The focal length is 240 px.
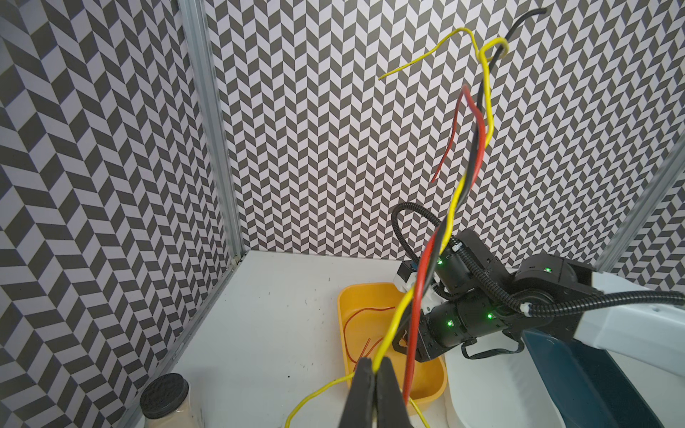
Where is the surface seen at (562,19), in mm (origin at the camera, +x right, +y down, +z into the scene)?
(377, -402, 474)

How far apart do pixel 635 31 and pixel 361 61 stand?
21.71 inches

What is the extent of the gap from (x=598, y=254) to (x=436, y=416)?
2.521 feet

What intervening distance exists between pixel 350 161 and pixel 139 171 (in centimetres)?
39.6

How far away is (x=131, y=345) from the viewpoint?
0.387 metres

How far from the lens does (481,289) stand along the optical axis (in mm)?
297

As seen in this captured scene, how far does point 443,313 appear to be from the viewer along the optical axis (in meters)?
0.339

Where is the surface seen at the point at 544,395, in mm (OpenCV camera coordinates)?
(287, 246, 394)

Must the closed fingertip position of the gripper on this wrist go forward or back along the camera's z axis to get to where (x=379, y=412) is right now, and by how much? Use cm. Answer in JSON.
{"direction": "back", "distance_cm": 2.8}

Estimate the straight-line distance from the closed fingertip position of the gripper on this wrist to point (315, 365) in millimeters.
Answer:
397

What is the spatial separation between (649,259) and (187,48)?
4.108 ft

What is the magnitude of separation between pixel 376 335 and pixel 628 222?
0.822 metres

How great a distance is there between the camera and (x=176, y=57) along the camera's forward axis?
1.420ft

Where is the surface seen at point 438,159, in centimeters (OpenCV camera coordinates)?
(17.7, -17.9, 60.9)

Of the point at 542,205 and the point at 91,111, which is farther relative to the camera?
the point at 542,205

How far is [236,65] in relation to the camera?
49.5 centimetres

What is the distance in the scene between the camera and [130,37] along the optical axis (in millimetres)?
345

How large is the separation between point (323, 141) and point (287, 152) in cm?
9.6

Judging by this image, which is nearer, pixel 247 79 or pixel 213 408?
pixel 213 408

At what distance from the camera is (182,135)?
1.521 feet

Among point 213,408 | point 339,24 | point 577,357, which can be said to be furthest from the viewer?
point 577,357

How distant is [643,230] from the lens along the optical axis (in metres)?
0.717

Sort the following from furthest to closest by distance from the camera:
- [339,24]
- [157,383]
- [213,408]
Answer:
[339,24] > [213,408] > [157,383]

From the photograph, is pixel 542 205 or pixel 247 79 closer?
pixel 247 79

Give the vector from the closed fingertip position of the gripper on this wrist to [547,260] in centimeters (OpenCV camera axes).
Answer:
(20.7, -2.4, 18.5)

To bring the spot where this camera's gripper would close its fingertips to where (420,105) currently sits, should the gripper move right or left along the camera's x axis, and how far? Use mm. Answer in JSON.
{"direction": "right", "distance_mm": 119}

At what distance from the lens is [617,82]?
532 millimetres
